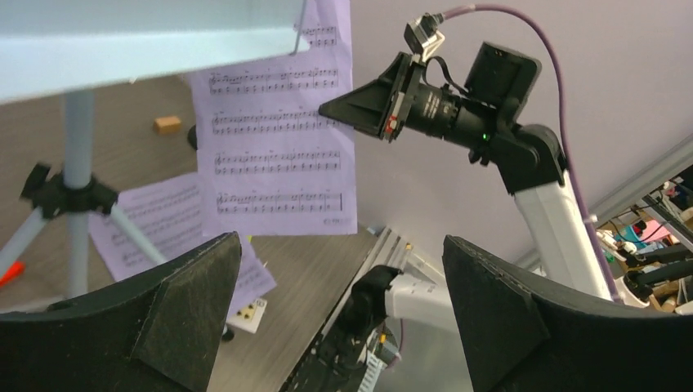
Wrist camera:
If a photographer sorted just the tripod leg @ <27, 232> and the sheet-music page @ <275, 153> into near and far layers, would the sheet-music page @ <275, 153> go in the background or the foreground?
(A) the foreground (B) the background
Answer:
(B) the background
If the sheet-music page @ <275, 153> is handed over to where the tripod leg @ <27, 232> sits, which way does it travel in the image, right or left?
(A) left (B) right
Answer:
(A) left
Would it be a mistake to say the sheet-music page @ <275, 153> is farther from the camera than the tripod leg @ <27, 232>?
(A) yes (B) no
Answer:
(B) no
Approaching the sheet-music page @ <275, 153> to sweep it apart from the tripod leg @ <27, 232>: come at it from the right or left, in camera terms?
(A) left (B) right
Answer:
(A) left
